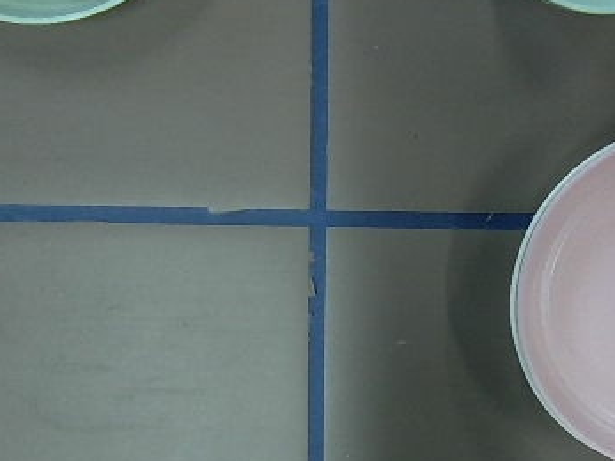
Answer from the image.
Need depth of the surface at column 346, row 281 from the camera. 48.9 centimetres.
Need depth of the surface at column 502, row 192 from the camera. 48.3 centimetres.
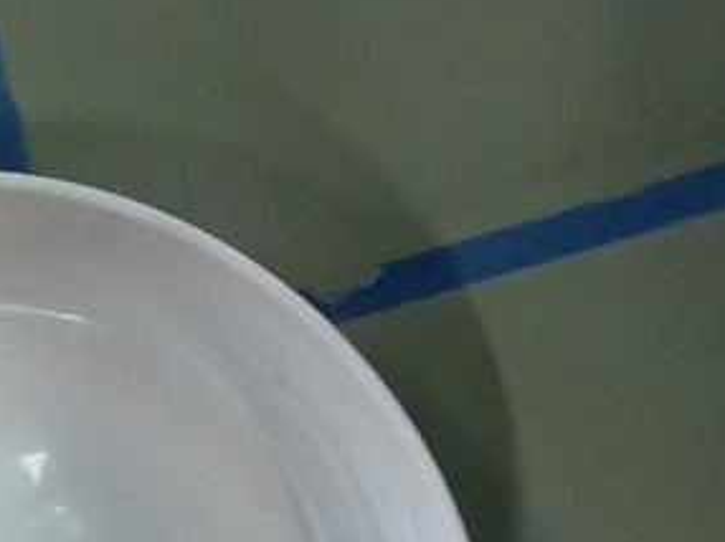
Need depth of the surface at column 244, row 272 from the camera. 24.5 centimetres.
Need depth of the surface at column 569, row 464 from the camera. 27.8 centimetres.
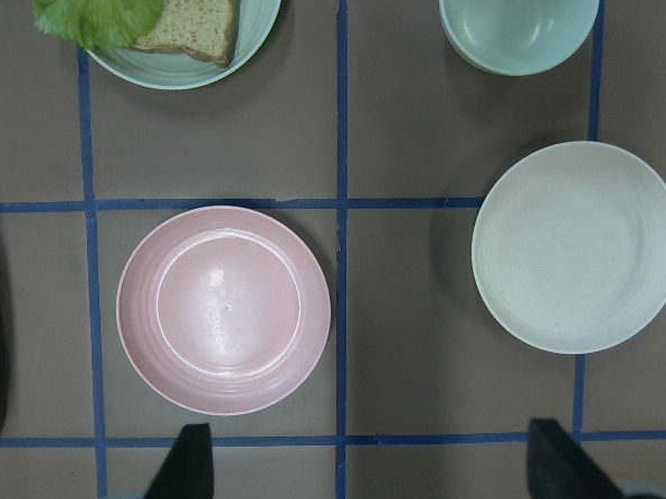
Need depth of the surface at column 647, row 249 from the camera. 50.3 centimetres.
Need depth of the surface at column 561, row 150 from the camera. 47.5 centimetres.
